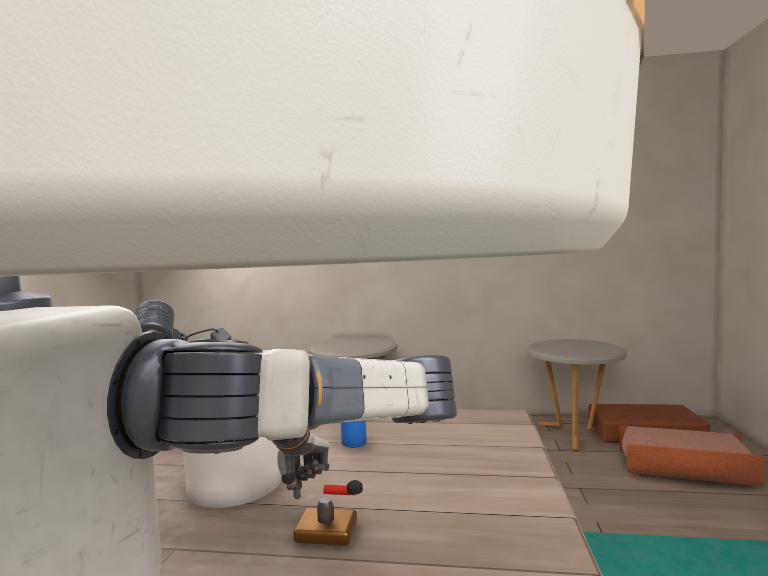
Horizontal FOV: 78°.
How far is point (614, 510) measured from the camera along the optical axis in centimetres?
222.9

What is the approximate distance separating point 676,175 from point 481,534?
3.272 meters

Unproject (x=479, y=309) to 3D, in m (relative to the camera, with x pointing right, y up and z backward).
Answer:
(0.713, -0.161, -3.519)

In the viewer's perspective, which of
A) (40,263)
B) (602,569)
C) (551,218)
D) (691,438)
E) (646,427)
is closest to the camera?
(40,263)

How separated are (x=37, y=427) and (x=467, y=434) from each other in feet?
3.581

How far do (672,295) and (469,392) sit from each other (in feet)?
5.216

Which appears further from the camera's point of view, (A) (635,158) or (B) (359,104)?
(A) (635,158)

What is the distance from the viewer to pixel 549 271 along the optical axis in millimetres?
3421

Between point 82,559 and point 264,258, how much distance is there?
1.245ft

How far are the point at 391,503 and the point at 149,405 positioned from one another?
2.246ft

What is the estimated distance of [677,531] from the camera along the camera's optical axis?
205.2 centimetres

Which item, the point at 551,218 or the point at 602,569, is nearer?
the point at 551,218

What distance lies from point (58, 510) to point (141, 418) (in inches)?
2.94

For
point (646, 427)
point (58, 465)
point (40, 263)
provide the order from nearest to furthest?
point (40, 263)
point (58, 465)
point (646, 427)

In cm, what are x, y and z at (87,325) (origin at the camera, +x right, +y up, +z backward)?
(-21.5, -2.7, -34.2)

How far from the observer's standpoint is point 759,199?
2810 millimetres

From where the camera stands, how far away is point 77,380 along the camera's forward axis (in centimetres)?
32.9

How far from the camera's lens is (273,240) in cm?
6.5

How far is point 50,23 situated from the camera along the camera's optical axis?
0.171ft

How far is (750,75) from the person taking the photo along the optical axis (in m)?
2.864

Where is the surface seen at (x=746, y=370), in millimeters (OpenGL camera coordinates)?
(2291, -521, -2978)

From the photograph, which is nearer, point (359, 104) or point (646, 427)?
point (359, 104)

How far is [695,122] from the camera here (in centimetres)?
319.4
